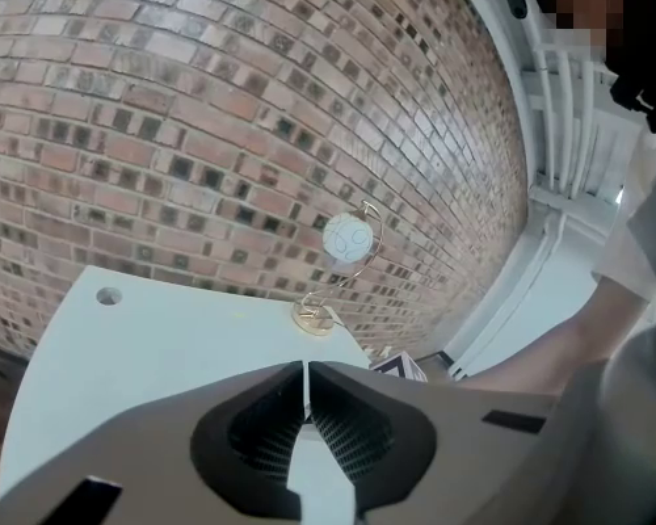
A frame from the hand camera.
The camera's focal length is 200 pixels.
**Question:** How far away from the viewer does point (210, 226) sit (mm)? Number only.
**Answer:** 452

**Question:** Could you work out the distance between point (415, 236) and point (371, 315) (mm)? Number only.
**Answer:** 473

**Question:** Using depth, how far is point (448, 221) from point (382, 239) (mm)? Number only.
**Answer:** 481

**Question:** Identify the one closer to the camera: point (315, 336) or point (415, 236).
**Answer:** point (315, 336)

**Question:** how far point (315, 336) from point (210, 226)
Report lengths in mm. Number only.
**Answer:** 439

**Question:** camera to point (382, 239) distance pls
Report lengths in mm. Number only.
**Answer:** 790

**Question:** From where this photo was taken, how far away is point (366, 301) (mm)? Number only.
**Answer:** 966

**Question:** Please report the distance between the lens and point (371, 315). Report lengths in mm. Number only.
**Answer:** 1064

